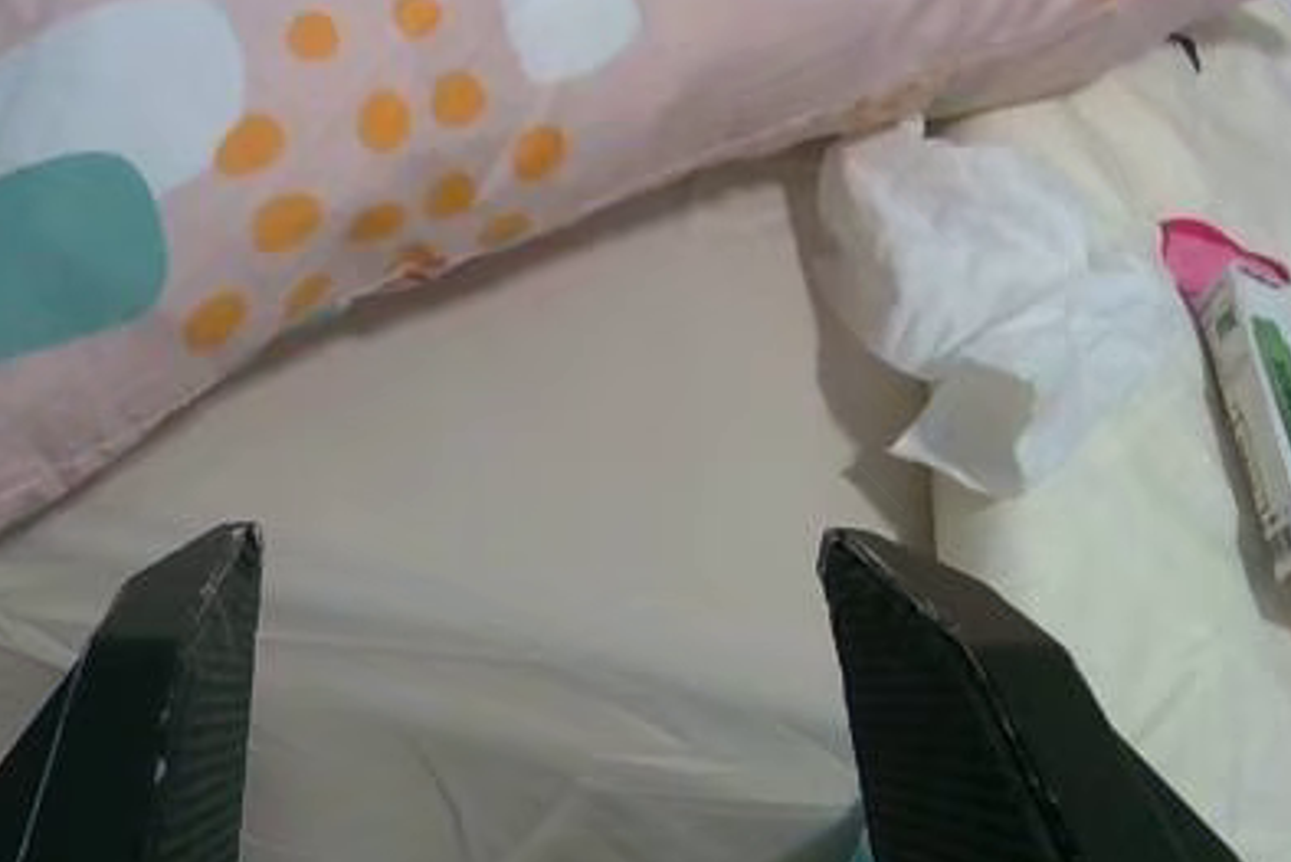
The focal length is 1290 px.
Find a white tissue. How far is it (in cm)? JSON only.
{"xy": [964, 263], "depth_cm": 42.3}
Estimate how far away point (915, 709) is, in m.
0.094
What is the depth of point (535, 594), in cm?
37.1
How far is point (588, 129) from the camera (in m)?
0.339
